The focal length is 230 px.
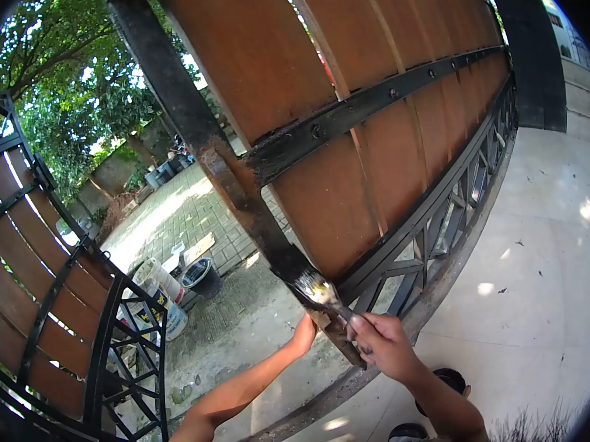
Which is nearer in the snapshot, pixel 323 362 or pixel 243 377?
pixel 243 377

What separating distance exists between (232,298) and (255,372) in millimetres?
1022

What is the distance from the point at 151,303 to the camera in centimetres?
111.5

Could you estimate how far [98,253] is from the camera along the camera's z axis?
2.625ft

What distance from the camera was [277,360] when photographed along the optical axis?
1.286 ft

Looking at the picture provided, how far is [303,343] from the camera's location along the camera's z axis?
0.406 metres

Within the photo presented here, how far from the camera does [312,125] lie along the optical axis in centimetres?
24.6

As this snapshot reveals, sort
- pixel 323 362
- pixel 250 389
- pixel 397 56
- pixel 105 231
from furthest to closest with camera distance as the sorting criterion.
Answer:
1. pixel 105 231
2. pixel 323 362
3. pixel 250 389
4. pixel 397 56

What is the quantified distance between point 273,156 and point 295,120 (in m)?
0.059

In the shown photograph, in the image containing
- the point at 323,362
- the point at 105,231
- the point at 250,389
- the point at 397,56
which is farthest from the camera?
the point at 105,231

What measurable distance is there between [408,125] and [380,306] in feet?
2.074

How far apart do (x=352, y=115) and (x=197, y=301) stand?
1.628 meters

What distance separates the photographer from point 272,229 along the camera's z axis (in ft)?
0.880

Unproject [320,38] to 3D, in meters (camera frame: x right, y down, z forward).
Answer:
(0.038, -0.250, 0.234)

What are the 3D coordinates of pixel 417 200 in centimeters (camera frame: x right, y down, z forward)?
(27.7, -4.7, 46.2)

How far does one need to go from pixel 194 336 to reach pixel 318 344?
867 mm

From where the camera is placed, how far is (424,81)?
1.099ft

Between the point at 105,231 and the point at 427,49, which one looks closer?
the point at 427,49

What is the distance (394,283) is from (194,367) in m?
1.078

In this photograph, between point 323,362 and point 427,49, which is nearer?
point 427,49

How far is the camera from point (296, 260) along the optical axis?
11.40 inches

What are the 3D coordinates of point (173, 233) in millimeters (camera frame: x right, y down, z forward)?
(-1670, 170, 2802)

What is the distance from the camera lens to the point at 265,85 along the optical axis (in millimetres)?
220
